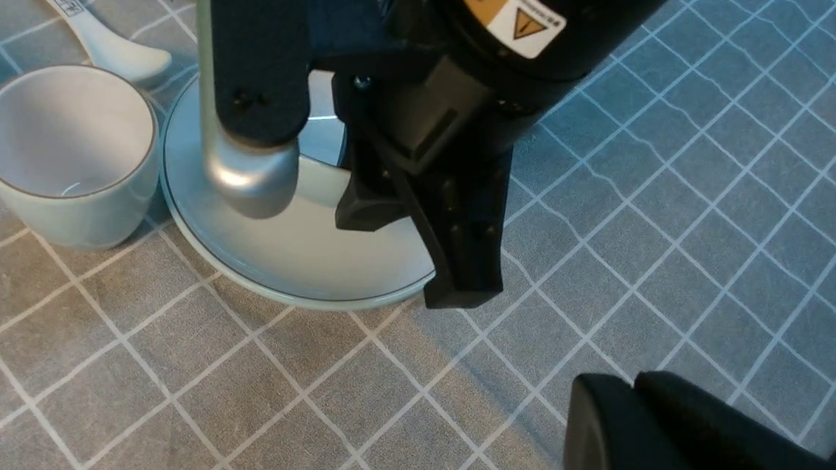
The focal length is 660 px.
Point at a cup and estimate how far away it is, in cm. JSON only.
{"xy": [66, 149], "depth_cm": 33.1}
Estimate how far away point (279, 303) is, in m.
0.350
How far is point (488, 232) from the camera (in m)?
0.223
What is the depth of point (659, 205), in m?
0.427
